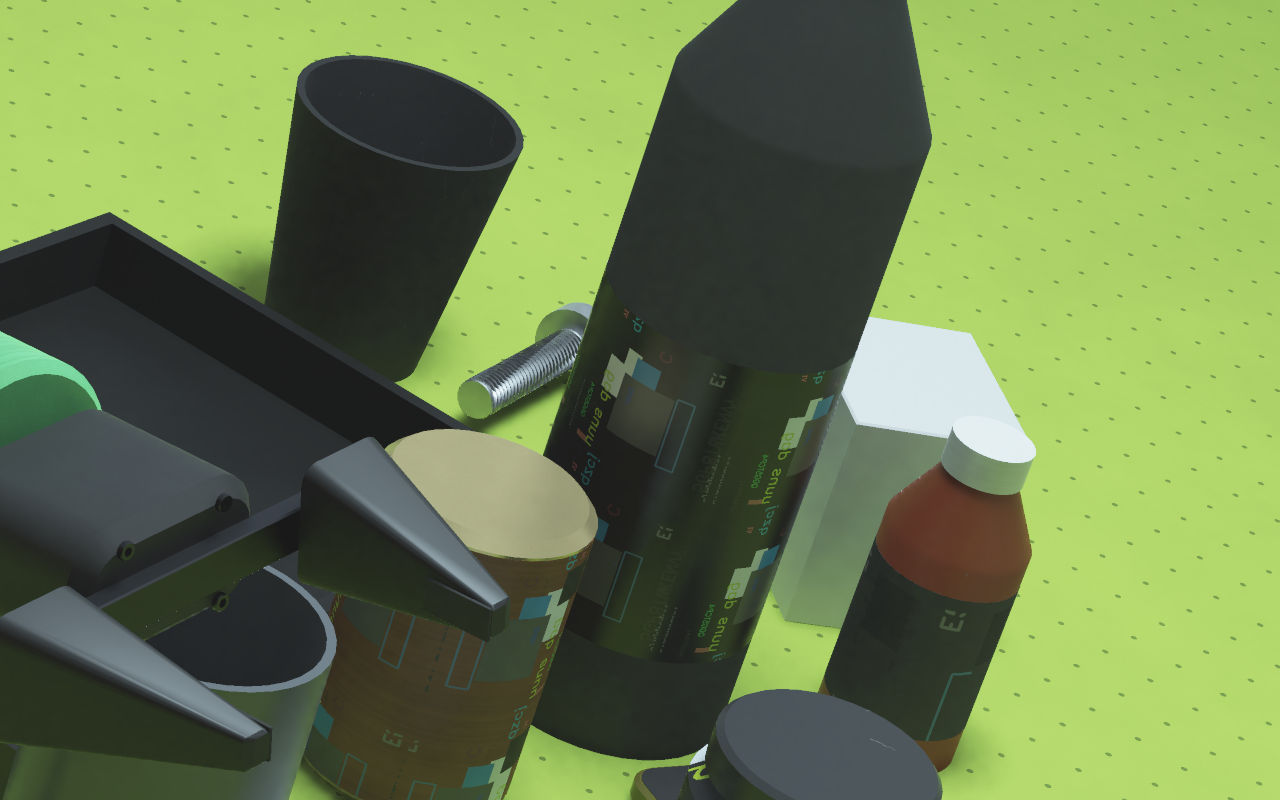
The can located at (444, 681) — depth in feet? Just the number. 5.2
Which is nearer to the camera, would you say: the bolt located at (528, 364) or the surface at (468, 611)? surface at (468, 611)
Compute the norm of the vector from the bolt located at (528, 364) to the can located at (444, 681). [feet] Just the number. 1.0
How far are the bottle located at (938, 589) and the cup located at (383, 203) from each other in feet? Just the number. 0.9
